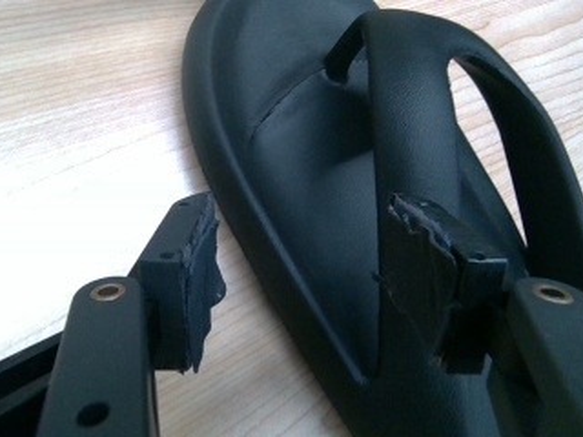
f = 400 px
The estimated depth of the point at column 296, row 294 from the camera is 143 millimetres.
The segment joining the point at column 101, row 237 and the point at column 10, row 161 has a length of 41 millimetres.
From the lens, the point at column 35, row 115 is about 137 millimetres away.
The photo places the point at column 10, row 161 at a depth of 130 millimetres.
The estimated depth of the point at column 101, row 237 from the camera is 135 millimetres.
